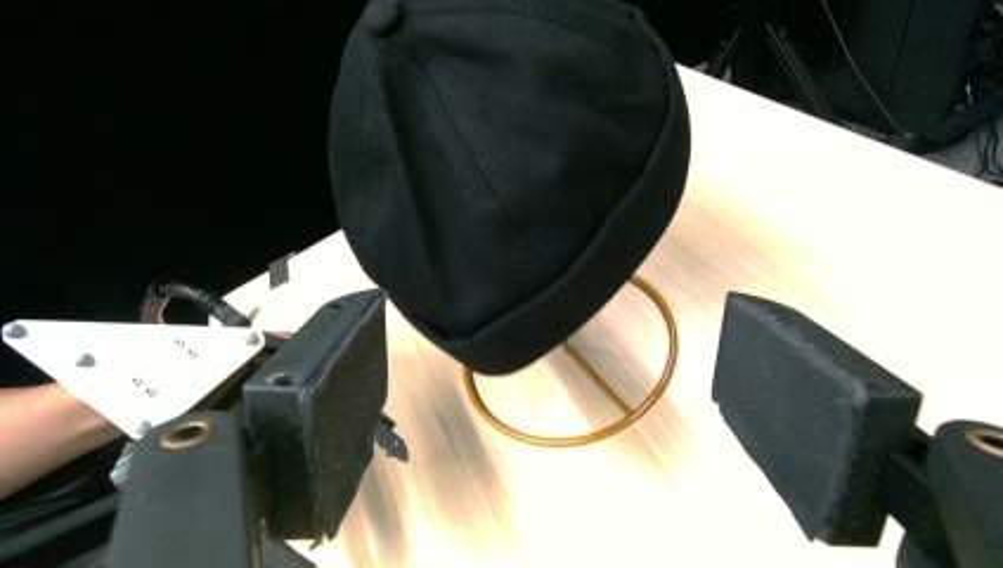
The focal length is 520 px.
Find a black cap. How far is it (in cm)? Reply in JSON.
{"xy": [509, 119], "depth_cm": 18.3}
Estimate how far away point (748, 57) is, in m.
1.31
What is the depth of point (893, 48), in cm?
114.5
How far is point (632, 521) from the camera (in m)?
0.29
